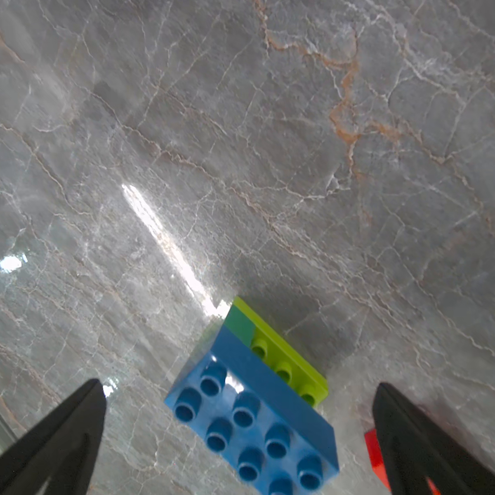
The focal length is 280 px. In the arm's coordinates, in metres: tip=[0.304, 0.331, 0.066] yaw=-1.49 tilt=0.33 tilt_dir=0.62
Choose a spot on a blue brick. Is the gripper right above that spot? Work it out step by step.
Blue brick: pixel (255, 423)
Going straight down, the gripper lands at: (240, 381)
Error right in the image: about 0.006 m
Error up in the image: about -0.013 m
Image right, in the arm's axes = (cos(yaw), sin(yaw)) = (cos(-1.49), sin(-1.49)) = (0.081, -0.997)
Image up, in the arm's axes = (-sin(yaw), cos(yaw)) = (0.997, 0.081)
Move = error right * image right + error up * image up = 0.006 * (0.081, -0.997) + (-0.013) * (0.997, 0.081) = (-0.012, -0.007) m
New position = tip + move = (0.304, 0.331) + (-0.012, -0.007) = (0.292, 0.324) m
Distance to move = sqrt((-0.012)^2 + (-0.007)^2) = 0.014 m
Lined up (within 0.02 m)? 0.014 < 0.02, so yes
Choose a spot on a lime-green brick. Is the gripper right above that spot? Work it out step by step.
Lime-green brick: pixel (268, 346)
Going straight down, the gripper lands at: (240, 381)
Error right in the image: about 0.009 m
Error up in the image: about -0.006 m (as if seen from straight overhead; perspective puts the point's pixel above the landing spot)
Image right, in the arm's axes = (cos(yaw), sin(yaw)) = (cos(-1.49), sin(-1.49)) = (0.081, -0.997)
Image up, in the arm's axes = (-sin(yaw), cos(yaw)) = (0.997, 0.081)
Move = error right * image right + error up * image up = 0.009 * (0.081, -0.997) + (-0.006) * (0.997, 0.081) = (-0.005, -0.009) m
New position = tip + move = (0.304, 0.331) + (-0.005, -0.009) = (0.299, 0.322) m
Distance to move = sqrt((-0.005)^2 + (-0.009)^2) = 0.010 m
Lined up (within 0.02 m)? 0.010 < 0.02, so yes
